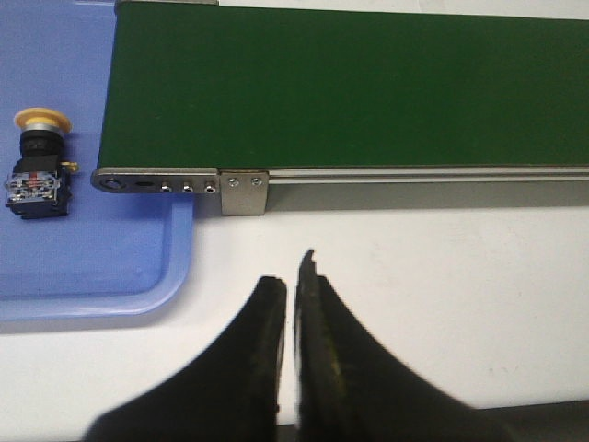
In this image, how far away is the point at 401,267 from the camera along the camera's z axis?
357 mm

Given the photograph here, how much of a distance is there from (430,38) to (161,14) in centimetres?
21.2

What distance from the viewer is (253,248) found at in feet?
1.150

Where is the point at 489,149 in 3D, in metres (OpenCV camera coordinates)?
(0.139, -0.037, 0.326)

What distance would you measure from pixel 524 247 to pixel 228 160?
254 mm

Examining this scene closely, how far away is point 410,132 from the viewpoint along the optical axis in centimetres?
32.6

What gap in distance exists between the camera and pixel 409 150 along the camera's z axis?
31.9cm

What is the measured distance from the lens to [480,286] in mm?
357

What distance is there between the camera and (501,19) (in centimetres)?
38.3

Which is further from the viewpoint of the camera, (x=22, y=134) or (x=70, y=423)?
(x=22, y=134)

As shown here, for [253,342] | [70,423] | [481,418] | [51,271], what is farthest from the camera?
[51,271]

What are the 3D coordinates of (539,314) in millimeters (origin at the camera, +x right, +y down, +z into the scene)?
(189, 88, 352)

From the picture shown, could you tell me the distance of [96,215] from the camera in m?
0.344

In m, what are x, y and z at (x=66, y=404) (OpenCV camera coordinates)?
(-0.145, 0.129, 0.288)

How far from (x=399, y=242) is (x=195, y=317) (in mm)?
169

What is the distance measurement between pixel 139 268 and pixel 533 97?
32.5 cm

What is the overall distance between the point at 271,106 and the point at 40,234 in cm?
19.3

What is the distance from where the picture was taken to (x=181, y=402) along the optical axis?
6.2cm

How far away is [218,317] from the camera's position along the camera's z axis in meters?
0.324

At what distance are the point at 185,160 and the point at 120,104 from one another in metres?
0.063

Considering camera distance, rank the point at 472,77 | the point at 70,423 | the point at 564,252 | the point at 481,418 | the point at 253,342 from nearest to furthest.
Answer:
the point at 481,418, the point at 253,342, the point at 70,423, the point at 472,77, the point at 564,252

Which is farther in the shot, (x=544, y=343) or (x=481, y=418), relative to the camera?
(x=544, y=343)

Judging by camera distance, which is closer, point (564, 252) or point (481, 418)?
point (481, 418)
